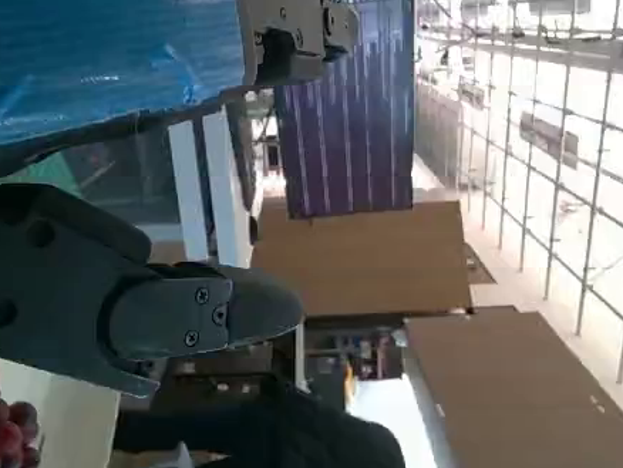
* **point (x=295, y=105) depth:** 1.403 m
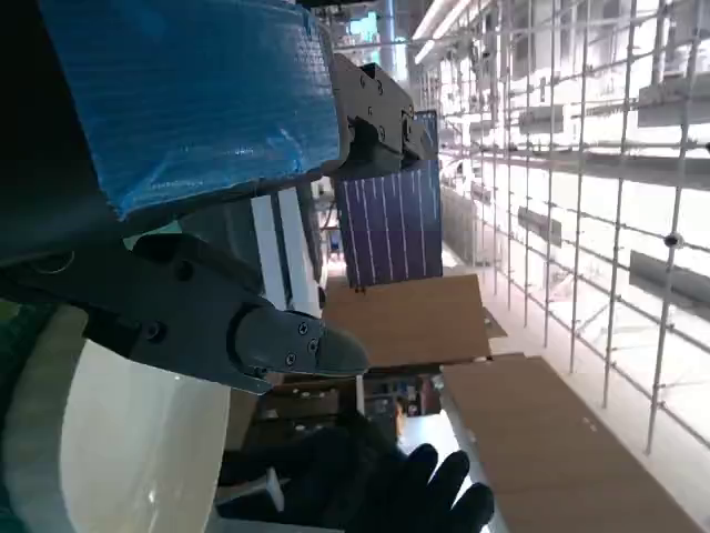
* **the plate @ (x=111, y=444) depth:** 0.350 m
